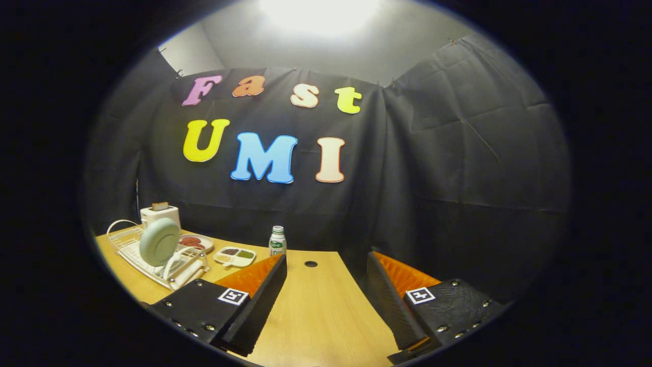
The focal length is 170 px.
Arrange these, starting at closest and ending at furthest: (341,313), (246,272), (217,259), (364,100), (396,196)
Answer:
(246,272)
(341,313)
(217,259)
(396,196)
(364,100)

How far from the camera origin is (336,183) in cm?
97.9

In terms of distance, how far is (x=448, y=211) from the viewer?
54.7 centimetres

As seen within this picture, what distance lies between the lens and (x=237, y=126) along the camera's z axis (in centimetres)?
83.1

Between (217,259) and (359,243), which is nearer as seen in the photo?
(217,259)

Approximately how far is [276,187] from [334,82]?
3.255ft

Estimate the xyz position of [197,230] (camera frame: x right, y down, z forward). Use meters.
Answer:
(-0.787, 0.275, 0.727)

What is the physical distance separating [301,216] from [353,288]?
0.571 m

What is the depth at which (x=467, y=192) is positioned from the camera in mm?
475

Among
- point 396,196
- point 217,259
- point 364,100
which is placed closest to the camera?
point 217,259

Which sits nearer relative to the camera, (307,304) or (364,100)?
(307,304)

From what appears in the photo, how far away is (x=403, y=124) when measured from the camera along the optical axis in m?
0.878

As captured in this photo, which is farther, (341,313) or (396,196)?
(396,196)

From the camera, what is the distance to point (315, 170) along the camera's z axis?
95.5 centimetres

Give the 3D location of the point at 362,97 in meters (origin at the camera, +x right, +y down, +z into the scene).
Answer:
(0.247, -0.806, 1.068)

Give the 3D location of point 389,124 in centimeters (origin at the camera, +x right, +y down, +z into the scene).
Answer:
(40.3, -51.4, 101.1)

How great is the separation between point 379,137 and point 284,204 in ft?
2.512

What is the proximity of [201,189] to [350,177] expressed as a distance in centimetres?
89.8

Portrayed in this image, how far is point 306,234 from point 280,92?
3.513 feet

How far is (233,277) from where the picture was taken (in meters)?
0.087

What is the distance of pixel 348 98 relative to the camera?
103.4cm

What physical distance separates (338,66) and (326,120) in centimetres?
71.6

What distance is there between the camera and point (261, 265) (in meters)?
0.115
